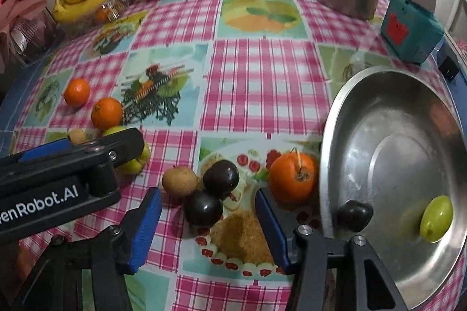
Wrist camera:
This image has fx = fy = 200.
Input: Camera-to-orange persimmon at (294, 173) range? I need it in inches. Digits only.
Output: 4.6
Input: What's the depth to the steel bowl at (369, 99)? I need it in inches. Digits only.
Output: 5.5
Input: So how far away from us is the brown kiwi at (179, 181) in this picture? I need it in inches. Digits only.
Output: 5.5
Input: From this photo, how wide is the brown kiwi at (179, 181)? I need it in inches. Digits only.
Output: 1.0
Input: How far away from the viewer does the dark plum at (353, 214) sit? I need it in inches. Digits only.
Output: 4.2
